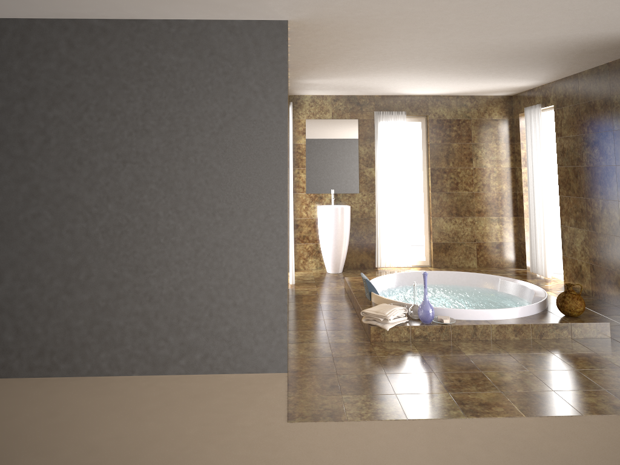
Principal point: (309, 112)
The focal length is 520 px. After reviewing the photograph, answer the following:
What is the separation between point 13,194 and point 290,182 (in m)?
3.38

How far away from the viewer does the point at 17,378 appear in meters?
3.54

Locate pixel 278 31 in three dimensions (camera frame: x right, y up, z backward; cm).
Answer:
(-23, 60, -388)

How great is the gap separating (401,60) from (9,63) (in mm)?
3479

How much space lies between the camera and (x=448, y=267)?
24.6 feet

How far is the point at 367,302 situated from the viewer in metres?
5.05

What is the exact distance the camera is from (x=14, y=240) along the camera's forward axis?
3638mm

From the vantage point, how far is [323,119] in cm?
766

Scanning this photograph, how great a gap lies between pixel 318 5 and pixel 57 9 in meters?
1.80

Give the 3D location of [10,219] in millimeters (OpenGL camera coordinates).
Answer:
(-2091, -750, -3655)

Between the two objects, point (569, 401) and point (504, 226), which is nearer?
point (569, 401)

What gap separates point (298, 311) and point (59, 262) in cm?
244

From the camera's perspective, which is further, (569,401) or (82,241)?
(82,241)

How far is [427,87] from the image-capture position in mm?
7045

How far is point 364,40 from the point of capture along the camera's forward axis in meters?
4.52

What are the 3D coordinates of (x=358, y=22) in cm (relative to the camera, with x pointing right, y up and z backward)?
(37, 68, -395)

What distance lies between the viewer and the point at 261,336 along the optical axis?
363 cm

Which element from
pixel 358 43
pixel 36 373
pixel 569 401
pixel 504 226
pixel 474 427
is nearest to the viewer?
pixel 474 427

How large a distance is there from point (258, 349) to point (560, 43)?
11.7 ft

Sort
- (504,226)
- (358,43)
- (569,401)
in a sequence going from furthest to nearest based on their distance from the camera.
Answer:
(504,226) > (358,43) > (569,401)

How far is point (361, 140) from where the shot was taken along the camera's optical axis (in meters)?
7.65

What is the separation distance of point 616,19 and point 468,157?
402 cm

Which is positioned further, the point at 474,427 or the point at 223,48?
the point at 223,48
